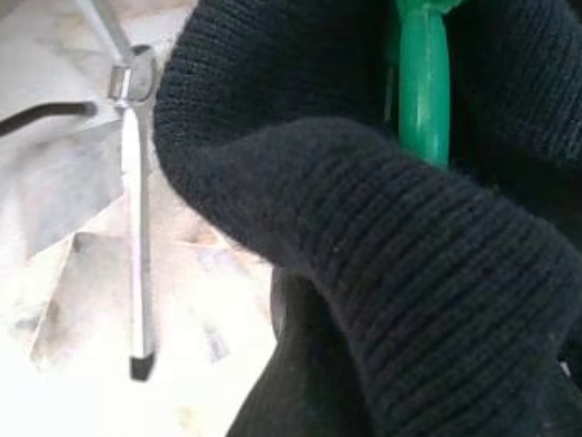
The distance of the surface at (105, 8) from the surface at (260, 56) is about 612 millimetres.
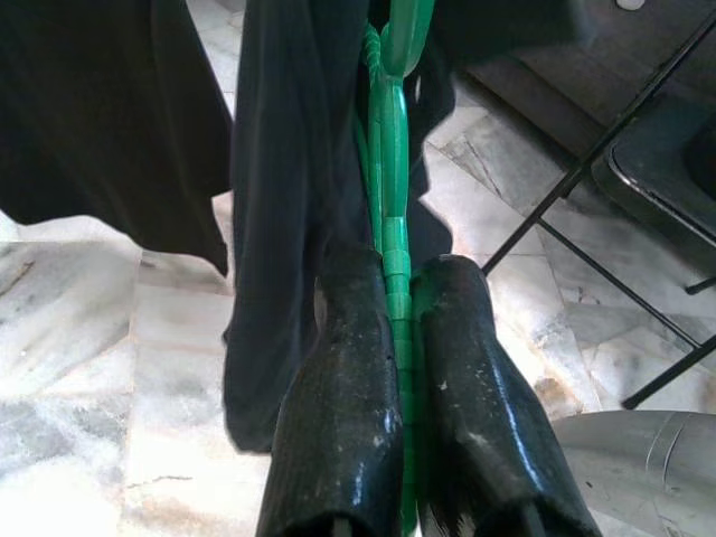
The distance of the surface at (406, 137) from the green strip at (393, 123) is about 5 millimetres.
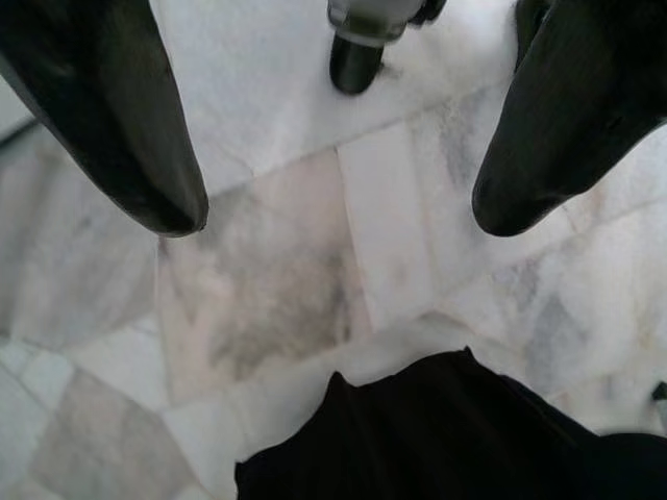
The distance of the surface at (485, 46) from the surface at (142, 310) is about 657 millimetres.
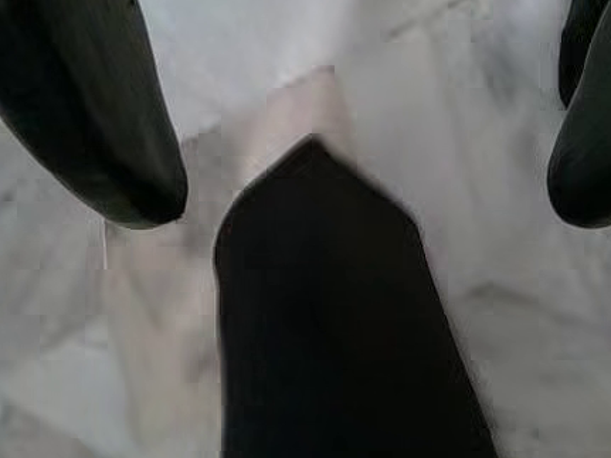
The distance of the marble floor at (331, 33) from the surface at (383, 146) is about 130 millimetres.
